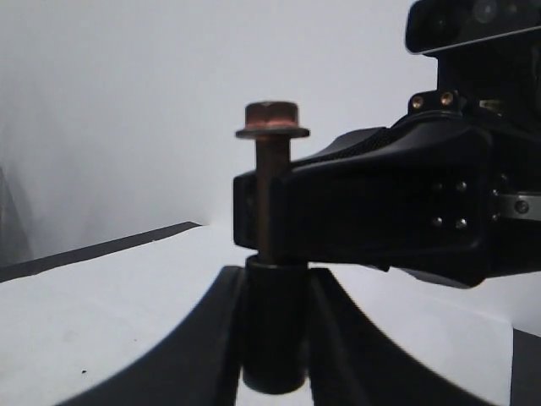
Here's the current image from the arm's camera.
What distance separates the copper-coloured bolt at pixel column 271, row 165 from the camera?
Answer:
0.107 m
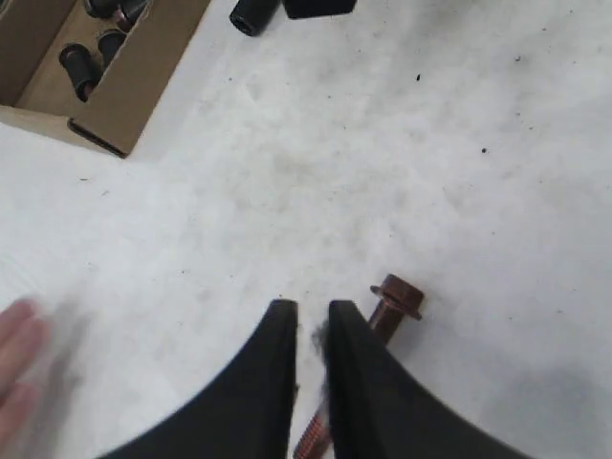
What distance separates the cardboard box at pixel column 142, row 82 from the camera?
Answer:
0.277 m
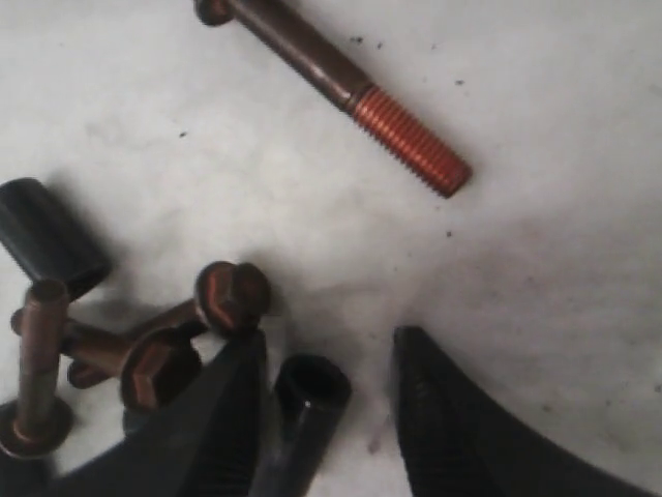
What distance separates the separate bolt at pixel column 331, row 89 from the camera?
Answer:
0.111 m
